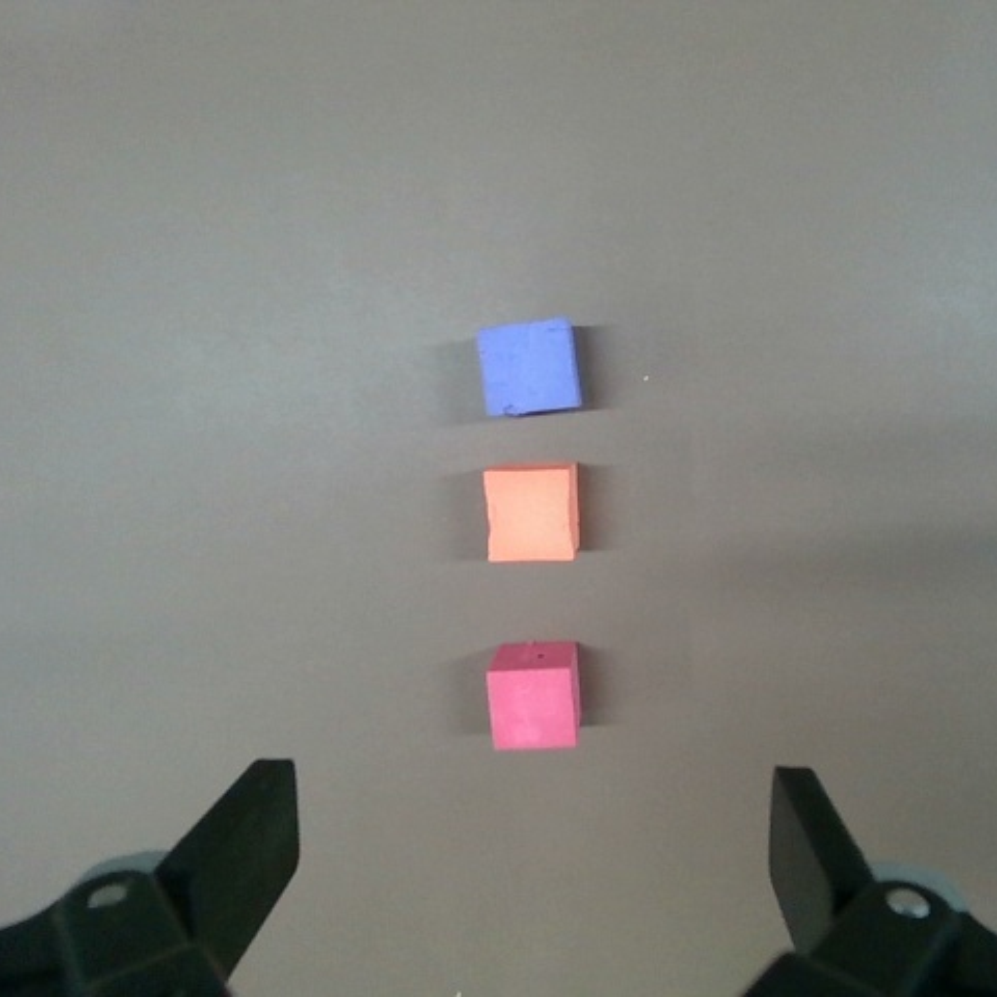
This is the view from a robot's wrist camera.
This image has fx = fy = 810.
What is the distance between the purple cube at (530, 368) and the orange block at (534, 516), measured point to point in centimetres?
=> 10 cm
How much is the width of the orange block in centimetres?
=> 6 cm
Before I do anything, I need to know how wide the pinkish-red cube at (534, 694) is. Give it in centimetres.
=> 6 cm
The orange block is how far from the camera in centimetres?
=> 55 cm
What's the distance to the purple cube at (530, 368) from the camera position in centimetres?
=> 53 cm
